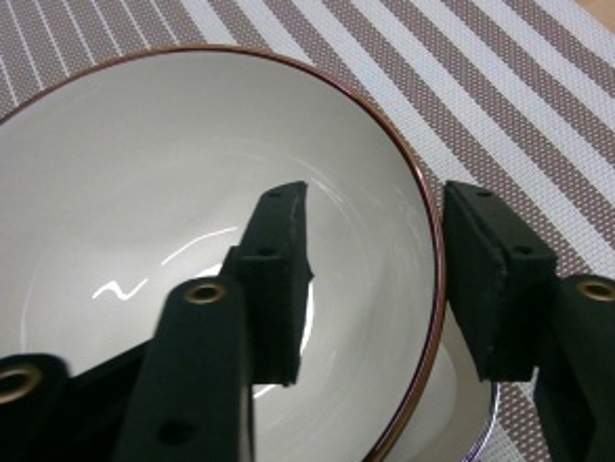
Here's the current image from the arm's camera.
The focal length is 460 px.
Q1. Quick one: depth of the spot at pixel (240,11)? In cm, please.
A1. 23.0

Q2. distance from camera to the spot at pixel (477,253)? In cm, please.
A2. 8.5

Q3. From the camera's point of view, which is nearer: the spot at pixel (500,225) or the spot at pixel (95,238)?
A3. spot at pixel (500,225)

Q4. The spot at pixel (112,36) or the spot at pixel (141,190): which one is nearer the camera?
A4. spot at pixel (141,190)

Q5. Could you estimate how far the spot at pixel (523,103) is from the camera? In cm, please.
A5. 18.1

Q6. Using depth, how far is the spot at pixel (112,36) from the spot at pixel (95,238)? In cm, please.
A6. 12.9

